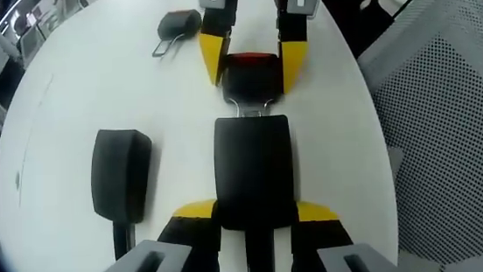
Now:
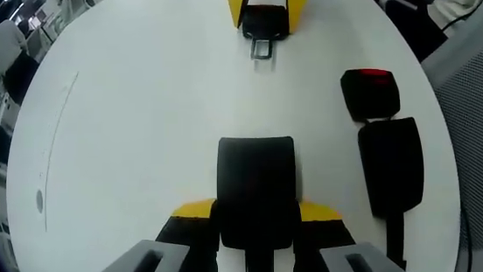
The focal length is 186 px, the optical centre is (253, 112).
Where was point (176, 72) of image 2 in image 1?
[105, 75]
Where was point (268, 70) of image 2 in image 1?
[163, 71]
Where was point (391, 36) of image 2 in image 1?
[323, 29]
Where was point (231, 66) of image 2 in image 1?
[139, 69]
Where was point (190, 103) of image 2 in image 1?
[105, 100]
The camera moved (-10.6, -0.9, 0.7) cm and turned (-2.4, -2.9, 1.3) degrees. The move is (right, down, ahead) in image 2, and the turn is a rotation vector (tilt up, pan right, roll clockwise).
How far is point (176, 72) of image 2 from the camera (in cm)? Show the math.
Same point in image 1: (105, 75)
Lens distortion: too large to triangulate
Estimated depth ~ 18.9 cm
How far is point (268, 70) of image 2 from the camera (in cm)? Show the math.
Same point in image 1: (163, 71)
Lens distortion: too large to triangulate
Estimated depth ~ 18.2 cm
